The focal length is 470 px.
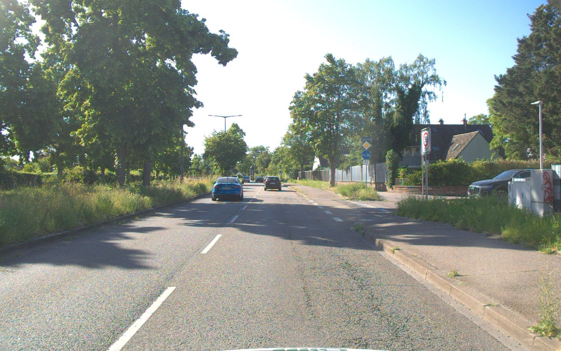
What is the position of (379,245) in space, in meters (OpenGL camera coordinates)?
(2.14, -1.57, -10.65)

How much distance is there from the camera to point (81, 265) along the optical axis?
28.0 feet

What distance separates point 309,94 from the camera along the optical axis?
139 ft

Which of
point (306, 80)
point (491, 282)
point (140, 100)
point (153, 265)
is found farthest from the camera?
point (306, 80)

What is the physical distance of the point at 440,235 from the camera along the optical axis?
1100 cm

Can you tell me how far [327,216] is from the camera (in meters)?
18.5

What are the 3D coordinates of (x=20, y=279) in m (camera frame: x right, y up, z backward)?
(-4.15, -1.60, -7.41)

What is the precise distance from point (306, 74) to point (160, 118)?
23.7 m

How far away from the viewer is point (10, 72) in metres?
36.0

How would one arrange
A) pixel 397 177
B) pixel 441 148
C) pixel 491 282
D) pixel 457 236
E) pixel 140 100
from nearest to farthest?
pixel 491 282, pixel 457 236, pixel 140 100, pixel 397 177, pixel 441 148

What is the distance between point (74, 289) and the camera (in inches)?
263

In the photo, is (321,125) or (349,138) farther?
(349,138)

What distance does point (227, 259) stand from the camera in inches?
353

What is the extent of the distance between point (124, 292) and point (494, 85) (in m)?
41.4

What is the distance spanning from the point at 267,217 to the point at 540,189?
9.32 metres

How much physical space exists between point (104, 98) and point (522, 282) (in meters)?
17.5

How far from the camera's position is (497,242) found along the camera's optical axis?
9.67m

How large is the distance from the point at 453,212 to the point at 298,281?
802 centimetres

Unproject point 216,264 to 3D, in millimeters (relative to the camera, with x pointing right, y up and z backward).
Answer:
(-1217, -1564, -8439)

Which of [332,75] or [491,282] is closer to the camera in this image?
[491,282]

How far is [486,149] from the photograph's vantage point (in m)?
57.6

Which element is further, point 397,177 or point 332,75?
point 332,75

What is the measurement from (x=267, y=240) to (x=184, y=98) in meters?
13.5
